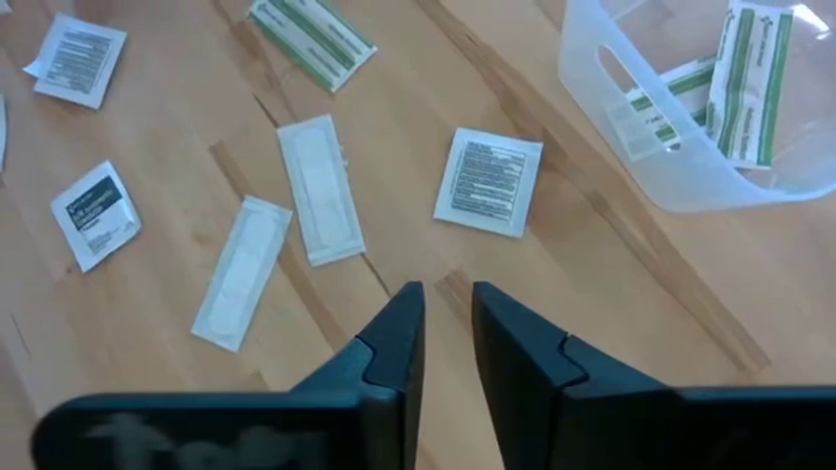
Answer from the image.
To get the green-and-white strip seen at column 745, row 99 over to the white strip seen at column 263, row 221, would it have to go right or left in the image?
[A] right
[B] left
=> [B]
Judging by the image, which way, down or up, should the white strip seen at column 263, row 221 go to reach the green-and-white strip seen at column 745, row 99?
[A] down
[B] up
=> [B]
